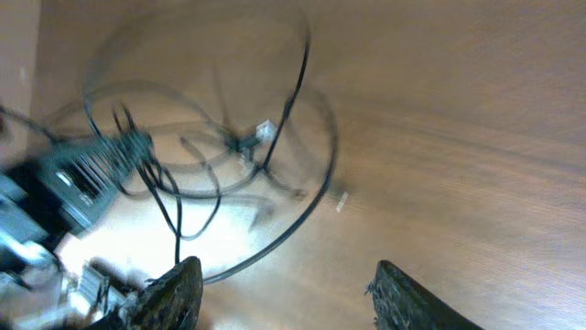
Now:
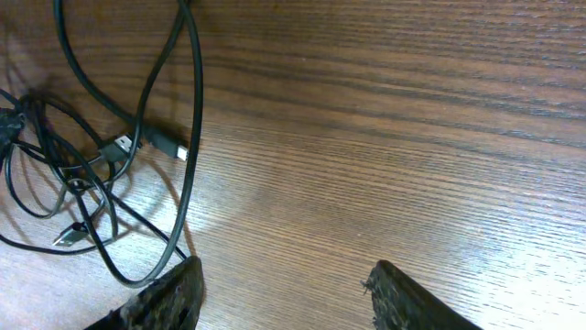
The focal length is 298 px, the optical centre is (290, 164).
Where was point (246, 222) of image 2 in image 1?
[340, 200]
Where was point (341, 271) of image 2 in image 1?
[391, 232]
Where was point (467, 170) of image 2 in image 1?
[461, 178]
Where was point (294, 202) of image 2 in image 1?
[369, 189]
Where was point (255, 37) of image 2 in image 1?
[362, 106]
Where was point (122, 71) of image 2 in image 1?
[288, 114]
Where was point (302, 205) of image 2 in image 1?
[373, 191]
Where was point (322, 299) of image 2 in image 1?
[377, 250]
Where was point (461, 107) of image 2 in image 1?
[459, 147]
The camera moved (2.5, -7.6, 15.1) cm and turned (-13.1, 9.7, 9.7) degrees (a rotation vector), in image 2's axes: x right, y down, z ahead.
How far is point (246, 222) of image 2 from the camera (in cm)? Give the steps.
In image 1: (340, 200)
Lens distortion: small
Without the rotation = (340, 200) rotated by (13.1, -9.7, -9.7) degrees = (289, 127)
Shift in y = 127 - 222 = -95 px
Pixels from centre = 127 - 164 = -37 px
Depth = (focal length * move down - pixels from centre * move ahead) / shift = (298 * (-7.6) - (-37) * 15.1) / (-95) = (-2264.8 - (-558.7)) / (-95) = -1706.1 / (-95) = 18.0 cm
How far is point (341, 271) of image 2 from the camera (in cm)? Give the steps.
In image 1: (391, 232)
Lens distortion: small
Without the rotation = (391, 232) rotated by (13.1, -9.7, -9.7) degrees = (340, 149)
Shift in y = 149 - 271 = -122 px
Pixels from centre = 149 - 164 = -15 px
Depth = (focal length * move down - pixels from centre * move ahead) / shift = (298 * (-7.6) - (-15) * 15.1) / (-122) = (-2264.8 - (-226.5)) / (-122) = -2038.3 / (-122) = 16.7 cm
